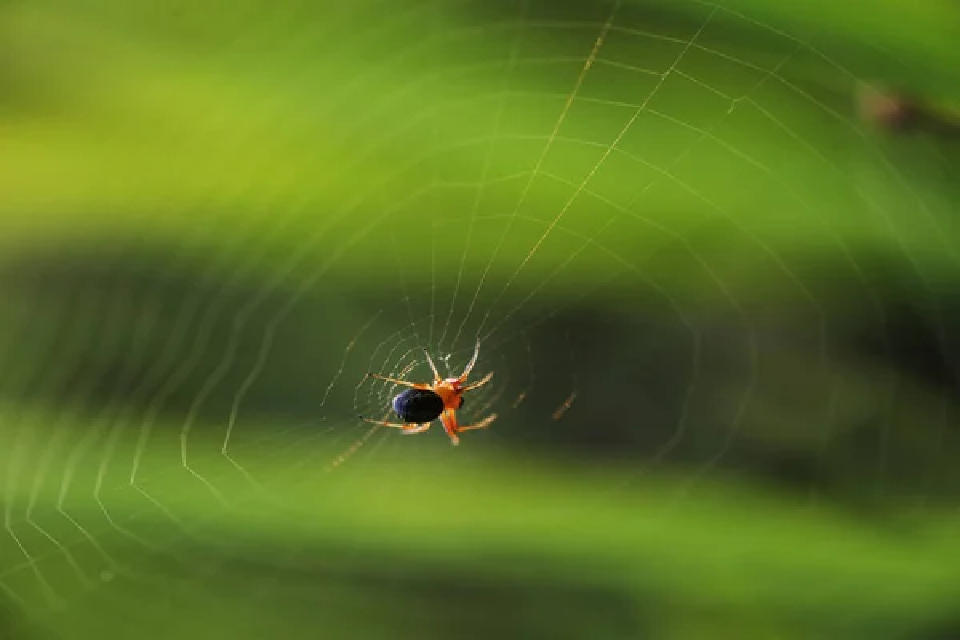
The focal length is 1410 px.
Is the point at (511, 178) further away from the camera than the spider at (434, 402)? (yes/no)
No.
Work out how far the point at (101, 471) is from the camera's viewpoint. Reply in plain English.
It's roughly 10.0 centimetres from the lens.
Distance of the point at (591, 394) from the lens? Reply in plain English.
It's 12.8 centimetres away.
